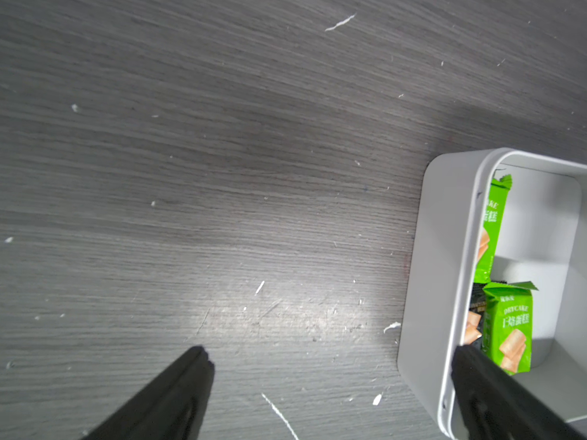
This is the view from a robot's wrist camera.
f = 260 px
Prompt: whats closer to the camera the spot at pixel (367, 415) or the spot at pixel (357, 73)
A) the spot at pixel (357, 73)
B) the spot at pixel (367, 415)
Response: A

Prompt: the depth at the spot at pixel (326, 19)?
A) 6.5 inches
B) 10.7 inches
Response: A

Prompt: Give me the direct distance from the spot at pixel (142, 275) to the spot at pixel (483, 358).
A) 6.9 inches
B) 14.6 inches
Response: A

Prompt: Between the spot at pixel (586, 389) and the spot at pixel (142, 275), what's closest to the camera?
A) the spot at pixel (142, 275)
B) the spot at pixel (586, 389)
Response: A

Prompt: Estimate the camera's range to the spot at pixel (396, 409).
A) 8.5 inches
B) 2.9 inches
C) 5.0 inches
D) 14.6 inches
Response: A

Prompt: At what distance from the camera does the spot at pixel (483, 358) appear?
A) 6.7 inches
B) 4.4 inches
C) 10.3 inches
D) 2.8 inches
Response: D

